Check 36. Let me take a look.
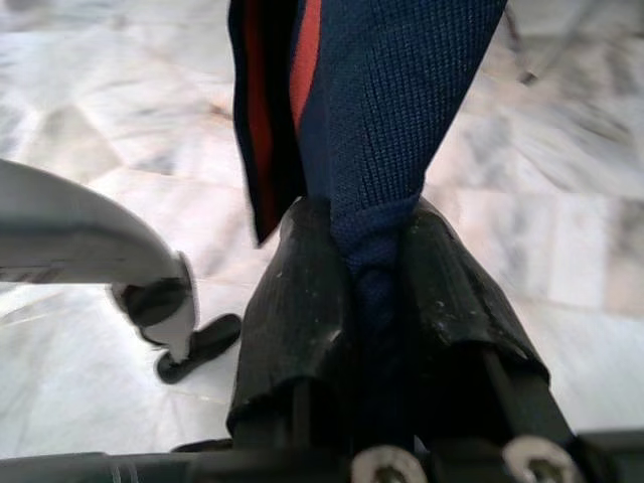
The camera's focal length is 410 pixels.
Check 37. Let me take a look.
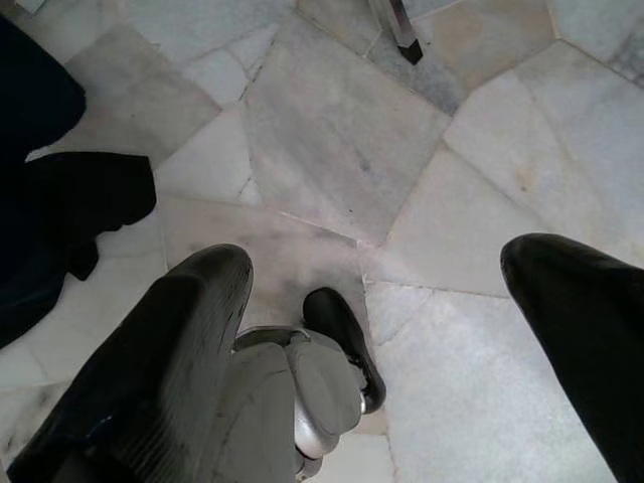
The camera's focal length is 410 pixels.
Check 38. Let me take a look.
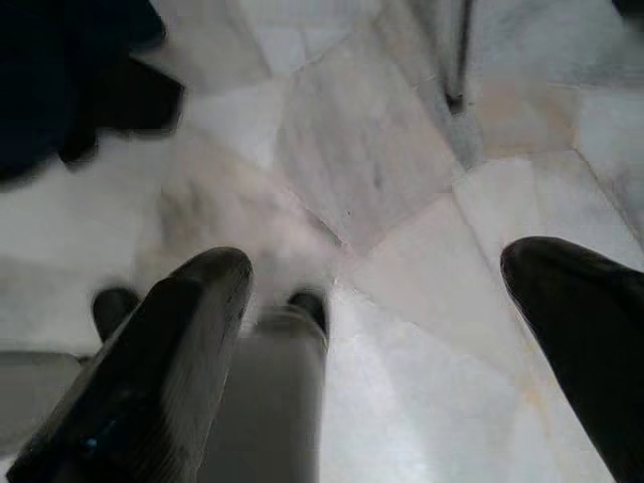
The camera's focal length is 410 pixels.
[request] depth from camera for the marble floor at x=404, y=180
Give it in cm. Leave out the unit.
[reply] 64.8
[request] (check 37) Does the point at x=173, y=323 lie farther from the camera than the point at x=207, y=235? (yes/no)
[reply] no
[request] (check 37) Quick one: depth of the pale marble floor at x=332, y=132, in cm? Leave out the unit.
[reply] 63.2
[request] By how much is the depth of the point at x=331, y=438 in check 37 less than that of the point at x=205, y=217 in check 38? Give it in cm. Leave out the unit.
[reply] 34.0
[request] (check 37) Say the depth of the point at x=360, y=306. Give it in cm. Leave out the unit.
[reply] 62.3
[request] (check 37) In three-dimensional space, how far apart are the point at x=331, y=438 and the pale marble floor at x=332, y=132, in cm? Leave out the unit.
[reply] 45.5
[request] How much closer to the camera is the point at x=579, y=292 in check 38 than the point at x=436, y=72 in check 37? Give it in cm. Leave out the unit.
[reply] 53.9
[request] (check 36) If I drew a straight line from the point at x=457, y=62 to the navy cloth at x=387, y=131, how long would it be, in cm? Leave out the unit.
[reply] 1.4
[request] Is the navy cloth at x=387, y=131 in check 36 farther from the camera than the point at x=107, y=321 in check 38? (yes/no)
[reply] no
